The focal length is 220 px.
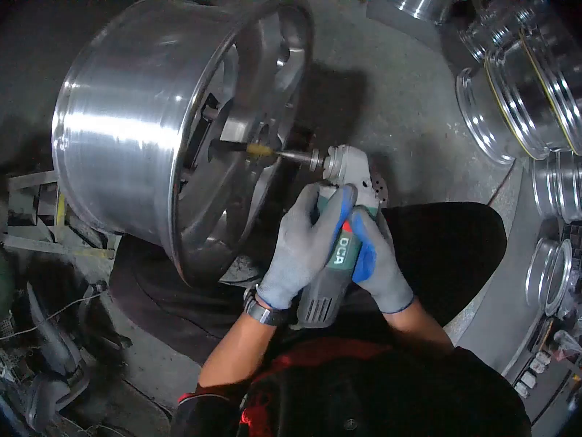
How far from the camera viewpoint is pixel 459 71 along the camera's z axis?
634 mm

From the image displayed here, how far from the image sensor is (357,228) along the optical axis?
23.9 cm

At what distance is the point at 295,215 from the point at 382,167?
0.546 metres

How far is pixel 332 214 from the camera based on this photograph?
9.43 inches

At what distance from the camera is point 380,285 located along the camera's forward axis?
28.0 centimetres

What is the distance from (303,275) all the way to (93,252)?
40.86 inches

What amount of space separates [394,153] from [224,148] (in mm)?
629

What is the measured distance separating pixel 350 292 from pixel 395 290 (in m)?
0.123

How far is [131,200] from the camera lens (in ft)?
0.673

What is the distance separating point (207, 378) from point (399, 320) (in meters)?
0.309

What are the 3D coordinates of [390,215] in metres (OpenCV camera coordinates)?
(0.226, -0.007, 0.470)

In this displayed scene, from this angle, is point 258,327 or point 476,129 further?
point 476,129

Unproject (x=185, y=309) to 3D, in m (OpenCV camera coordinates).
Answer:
(-0.165, 0.142, 0.300)

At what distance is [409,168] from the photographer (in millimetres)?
699

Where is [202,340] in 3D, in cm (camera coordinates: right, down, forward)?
(-14.7, 20.4, 31.2)

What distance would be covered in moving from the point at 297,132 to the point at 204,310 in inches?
20.51

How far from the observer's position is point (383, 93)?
2.244 feet

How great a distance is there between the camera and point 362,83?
685mm

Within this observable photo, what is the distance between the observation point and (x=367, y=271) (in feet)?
0.924
